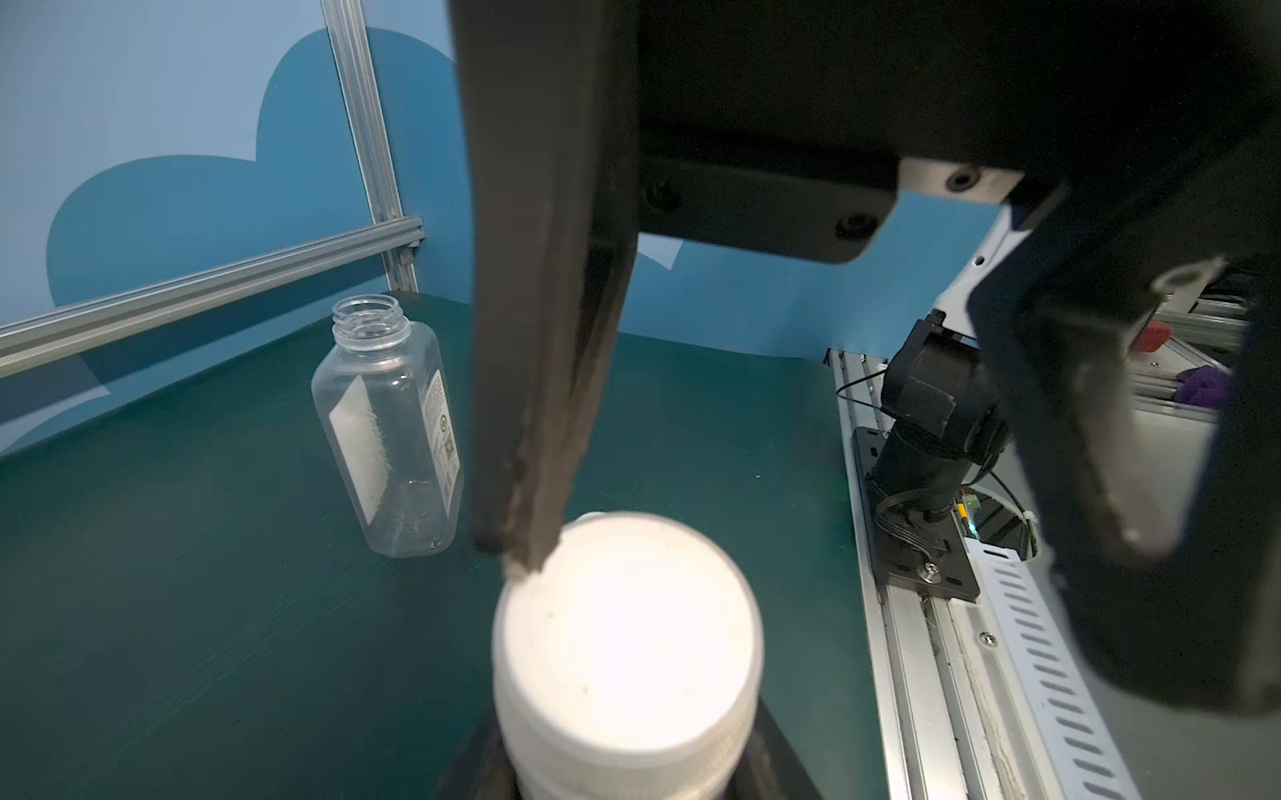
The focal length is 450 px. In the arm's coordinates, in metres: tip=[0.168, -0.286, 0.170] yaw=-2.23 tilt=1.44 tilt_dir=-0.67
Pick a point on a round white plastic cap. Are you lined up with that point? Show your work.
Round white plastic cap: at (624, 651)
Where the gripper would land, going straight down: (632, 690)
Error right in the picture ≈ -0.004 m
Error up in the picture ≈ -0.014 m, after correcting for the viewing angle (in raw pixels, the point is above the landing spot)
Picture right, in the arm's axes = (cos(yaw), sin(yaw)) = (cos(-2.23), sin(-2.23)) = (-0.612, -0.790)
Picture up, in the arm's axes = (-sin(yaw), cos(yaw)) = (0.790, -0.612)
Move = error right × picture right + error up × picture up = -0.004 × (-0.612, -0.790) + (-0.014) × (0.790, -0.612) = (-0.009, 0.012) m
Goal = tip + move = (0.168, -0.286) + (-0.009, 0.012) = (0.159, -0.274) m
Length of the move = √((-0.009)² + 0.012²) = 0.015 m
Lined up (within 0.02 m)? 0.015 < 0.02, so yes
